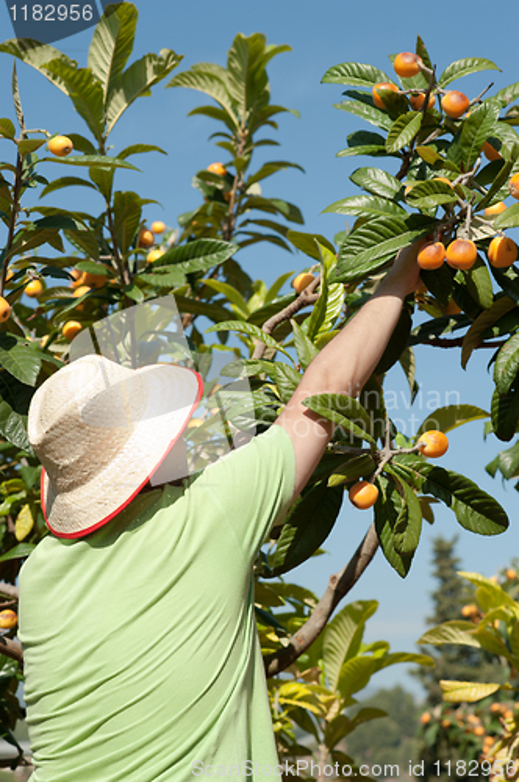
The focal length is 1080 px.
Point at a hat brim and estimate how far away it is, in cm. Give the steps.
Pixel: (130, 459)
Edges: (58, 537), (197, 373)
Apparent span = sqrt((197 - 58)**2 + (537 - 373)**2) = 215 px
Real span ~ 31.6 cm
Depth = focal length * real span / apparent span = 1080 * 31.6 / 215 = 158.7 cm
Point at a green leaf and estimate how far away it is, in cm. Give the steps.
Pixel: (457, 496)
Edges: (396, 457), (505, 527)
Apparent span = sqrt((505 - 396)**2 + (527 - 457)**2) = 130 px
Real span ~ 23.1 cm
Depth = focal length * real span / apparent span = 1080 * 23.1 / 130 = 191.9 cm
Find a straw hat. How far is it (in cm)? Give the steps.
Pixel: (105, 435)
Edges: (44, 515), (161, 365)
Apparent span = sqrt((161 - 44)**2 + (515 - 365)**2) = 190 px
Real span ~ 28.0 cm
Depth = focal length * real span / apparent span = 1080 * 28.0 / 190 = 159.2 cm
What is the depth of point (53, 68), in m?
2.557
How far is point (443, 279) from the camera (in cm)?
187.5
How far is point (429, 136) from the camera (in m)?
2.044
